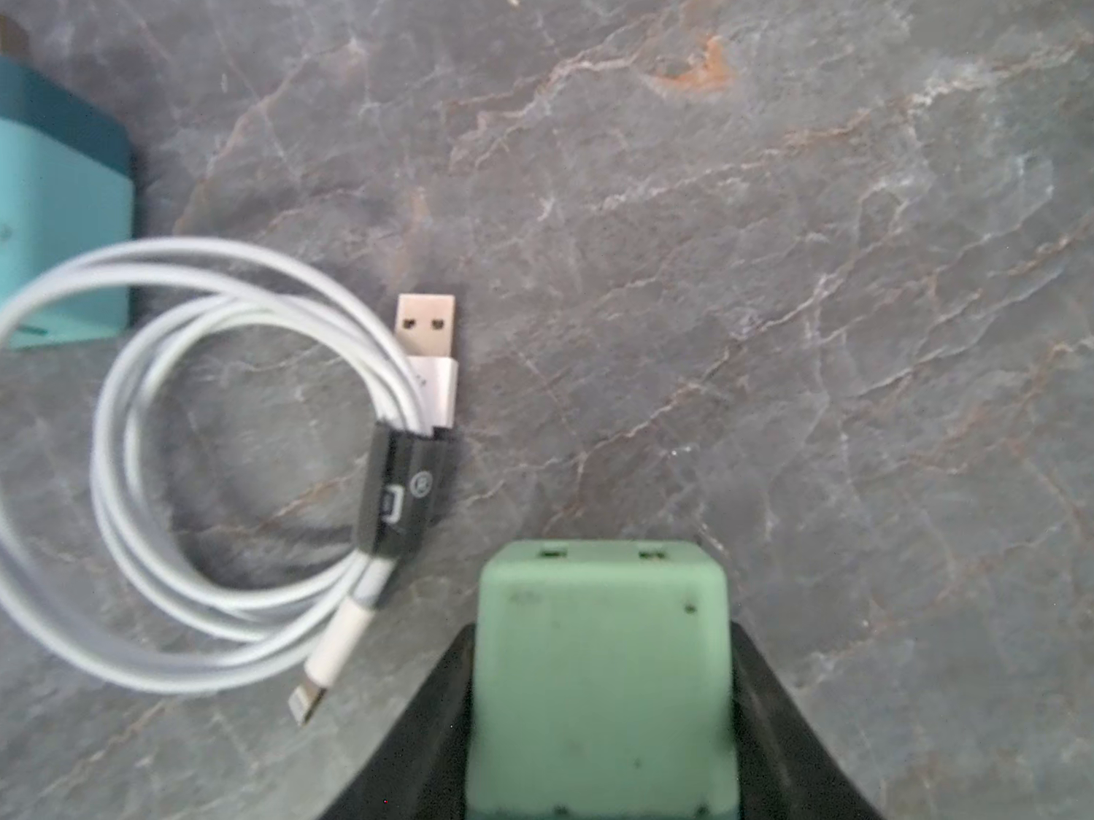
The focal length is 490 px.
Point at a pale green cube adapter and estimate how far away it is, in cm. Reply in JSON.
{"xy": [603, 658], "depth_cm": 7.2}
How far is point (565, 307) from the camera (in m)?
0.108
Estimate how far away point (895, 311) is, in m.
0.108
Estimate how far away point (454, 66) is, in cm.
11.5
